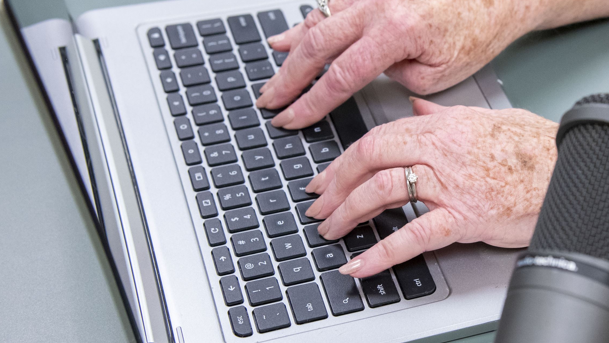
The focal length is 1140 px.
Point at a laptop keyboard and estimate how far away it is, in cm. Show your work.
Pixel: (266, 183)
Opposite edges: (186, 23), (331, 316)
Apparent span = √((331 - 186)² + (316 - 23)²) = 327 px
Real span ≈ 21.5 cm
Distance from the camera = focal length × real span / apparent span = 1140 × 21.5 / 327 = 75.0 cm
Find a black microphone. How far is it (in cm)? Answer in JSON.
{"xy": [577, 294], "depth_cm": 51.2}
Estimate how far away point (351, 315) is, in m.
0.69
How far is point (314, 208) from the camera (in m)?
0.73
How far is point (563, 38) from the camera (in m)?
0.88
